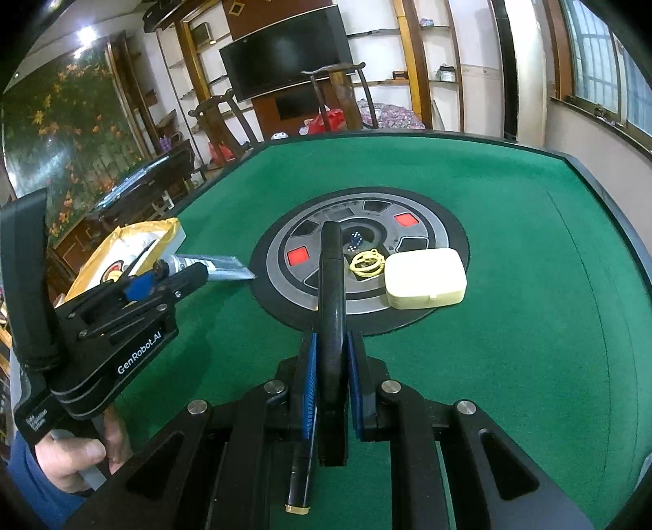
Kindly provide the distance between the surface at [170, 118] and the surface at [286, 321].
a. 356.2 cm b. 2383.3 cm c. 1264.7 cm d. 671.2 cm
a

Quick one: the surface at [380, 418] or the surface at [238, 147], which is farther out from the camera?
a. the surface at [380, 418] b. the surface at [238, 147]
b

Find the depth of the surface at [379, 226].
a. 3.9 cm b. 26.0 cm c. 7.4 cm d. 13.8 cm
b

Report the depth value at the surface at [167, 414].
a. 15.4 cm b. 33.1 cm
a

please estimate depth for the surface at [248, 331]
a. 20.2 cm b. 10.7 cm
a

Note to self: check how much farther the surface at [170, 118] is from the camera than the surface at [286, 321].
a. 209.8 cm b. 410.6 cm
a

